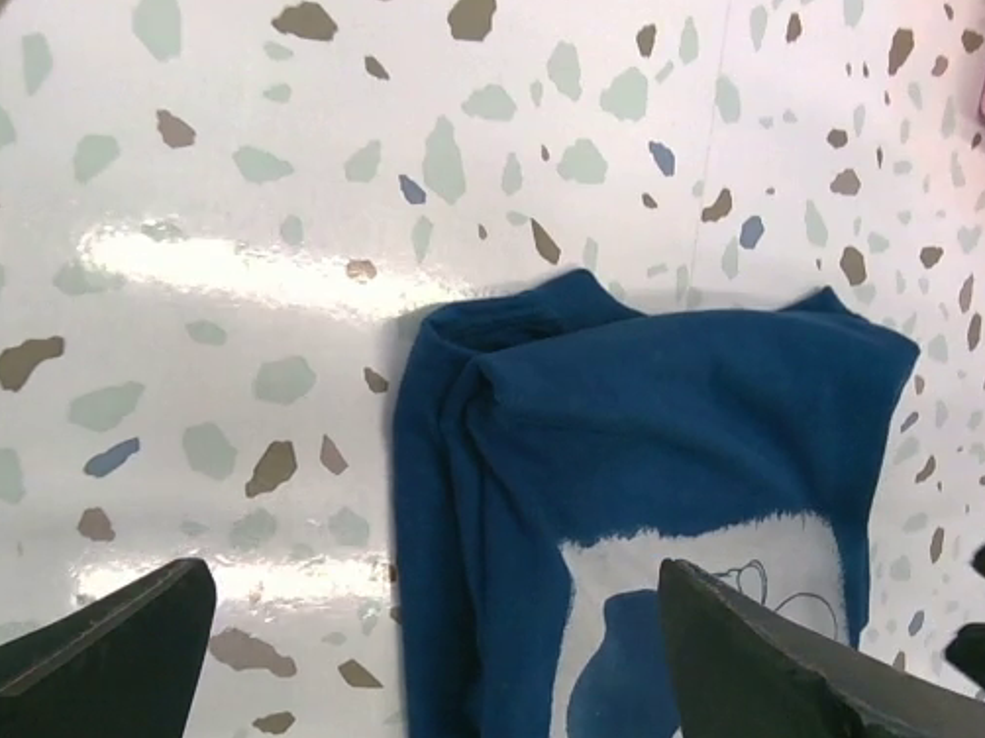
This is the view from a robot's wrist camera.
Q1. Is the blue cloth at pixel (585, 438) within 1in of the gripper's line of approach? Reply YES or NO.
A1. NO

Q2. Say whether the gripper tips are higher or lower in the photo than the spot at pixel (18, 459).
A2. lower

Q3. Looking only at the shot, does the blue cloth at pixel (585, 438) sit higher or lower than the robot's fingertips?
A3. higher

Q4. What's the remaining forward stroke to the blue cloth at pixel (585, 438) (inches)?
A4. 3.8

